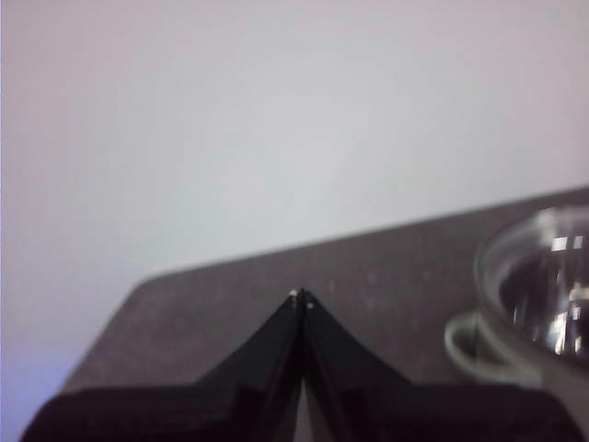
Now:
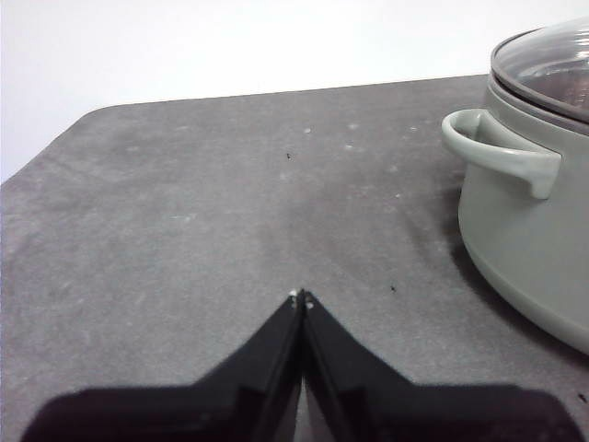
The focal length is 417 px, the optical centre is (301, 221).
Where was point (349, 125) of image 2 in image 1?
[368, 278]
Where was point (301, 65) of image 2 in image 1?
[319, 221]
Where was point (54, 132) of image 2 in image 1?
[108, 303]
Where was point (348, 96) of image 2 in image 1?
[363, 244]
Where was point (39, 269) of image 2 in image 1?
out of view
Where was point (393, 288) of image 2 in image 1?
out of view
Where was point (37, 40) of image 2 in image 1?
[95, 230]
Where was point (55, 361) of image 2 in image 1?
out of view
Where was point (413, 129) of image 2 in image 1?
[427, 279]
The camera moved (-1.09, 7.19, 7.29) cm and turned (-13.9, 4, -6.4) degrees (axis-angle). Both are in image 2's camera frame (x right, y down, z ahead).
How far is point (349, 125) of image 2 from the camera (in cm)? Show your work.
In image 1: (368, 278)
Lens distortion: small
Without the rotation = (368, 278) rotated by (13.9, -4, 6.4) degrees = (337, 182)
Disparity in y = 182 - 125 = 57 px
Pixels from centre = 182 - 221 = -39 px
Depth = (focal length * move down - pixels from centre * move ahead) / disparity = (417 * 7.19 - (-39) * 7.29) / 57 = (2998.23 - (-284.31)) / 57 = 3282.54 / 57 = 57.6 cm
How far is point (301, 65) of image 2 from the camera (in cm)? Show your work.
In image 1: (319, 221)
Lens distortion: small
Without the rotation = (319, 221) rotated by (13.9, -4, 6.4) degrees = (296, 118)
Disparity in y = 118 - 65 = 53 px
Pixels from centre = 118 - 221 = -103 px
Depth = (focal length * move down - pixels from centre * move ahead) / disparity = (417 * 7.19 - (-103) * 7.29) / 53 = (2998.23 - (-750.87)) / 53 = 3749.1 / 53 = 70.7 cm
